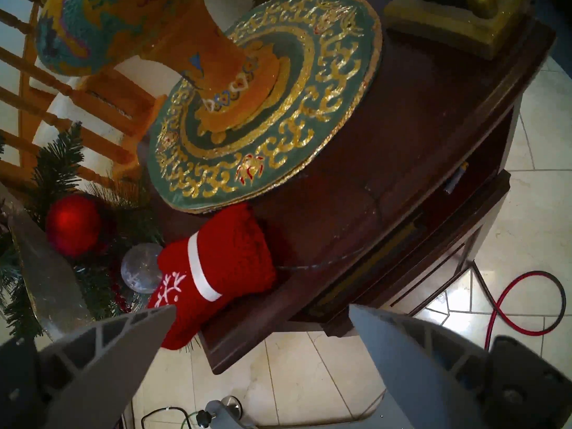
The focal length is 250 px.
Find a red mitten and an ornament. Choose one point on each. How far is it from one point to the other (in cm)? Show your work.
Red mitten: at (221, 264), depth ≈ 13.2 cm
Ornament: at (140, 271), depth ≈ 36.1 cm
Gap in the image plane ≈ 16.0 cm
Depth gap = 36.1 - 13.2 = 22.9 cm
Total distance = sqrt(gap in the image plane^2 + depth gap^2) = sqrt(16.0^2 + 22.9^2) = 27.9 cm
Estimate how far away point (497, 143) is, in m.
0.205
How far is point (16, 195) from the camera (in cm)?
27.1
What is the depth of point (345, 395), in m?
0.709
